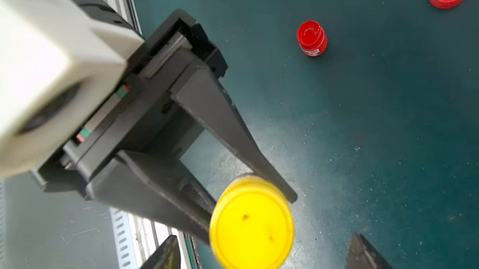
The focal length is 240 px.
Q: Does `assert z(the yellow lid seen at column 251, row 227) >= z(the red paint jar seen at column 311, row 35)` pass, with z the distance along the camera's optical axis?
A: No.
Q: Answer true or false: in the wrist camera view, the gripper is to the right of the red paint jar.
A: False.
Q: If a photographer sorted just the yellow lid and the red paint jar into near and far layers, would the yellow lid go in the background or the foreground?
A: The foreground.
